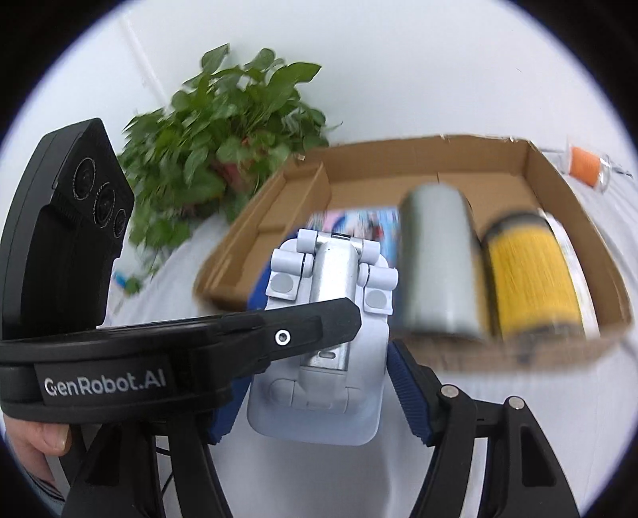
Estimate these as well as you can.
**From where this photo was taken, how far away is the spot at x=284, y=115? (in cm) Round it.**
41

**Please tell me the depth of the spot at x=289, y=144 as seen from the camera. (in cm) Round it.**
44

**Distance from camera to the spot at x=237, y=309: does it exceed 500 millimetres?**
No.

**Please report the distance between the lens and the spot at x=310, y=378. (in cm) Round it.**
10

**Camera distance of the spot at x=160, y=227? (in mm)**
529

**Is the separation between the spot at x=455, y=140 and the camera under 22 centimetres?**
No.

